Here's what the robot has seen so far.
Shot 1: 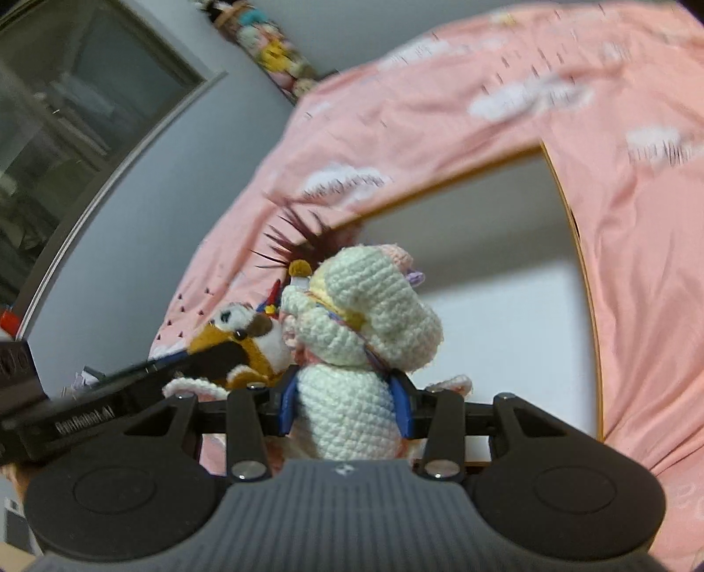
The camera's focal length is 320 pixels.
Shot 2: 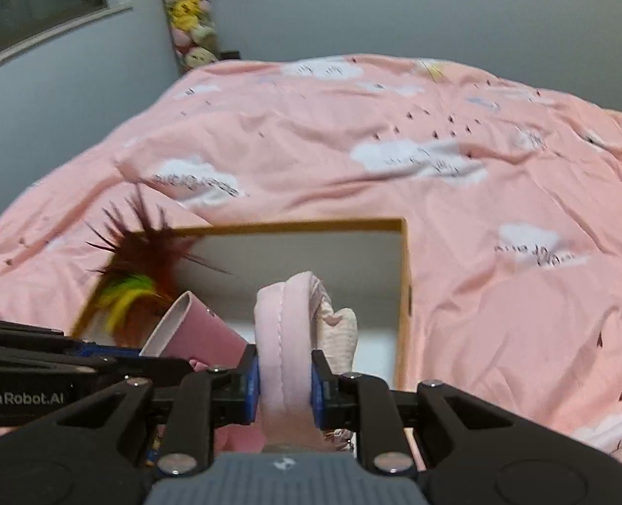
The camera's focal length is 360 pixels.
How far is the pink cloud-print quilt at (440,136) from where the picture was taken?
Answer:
62.0 centimeters
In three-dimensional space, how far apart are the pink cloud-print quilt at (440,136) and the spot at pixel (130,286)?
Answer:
56.0 centimeters
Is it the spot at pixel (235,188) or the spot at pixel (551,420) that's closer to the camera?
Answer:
the spot at pixel (551,420)
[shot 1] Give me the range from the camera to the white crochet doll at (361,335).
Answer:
11.7 centimeters
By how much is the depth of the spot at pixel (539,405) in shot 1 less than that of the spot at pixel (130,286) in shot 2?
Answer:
11.8 centimeters
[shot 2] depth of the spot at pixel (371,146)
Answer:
61.1 centimeters
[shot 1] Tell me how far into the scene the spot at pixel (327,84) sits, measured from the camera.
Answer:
102.0 centimeters
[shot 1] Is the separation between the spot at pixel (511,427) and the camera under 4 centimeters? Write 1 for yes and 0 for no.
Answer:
0
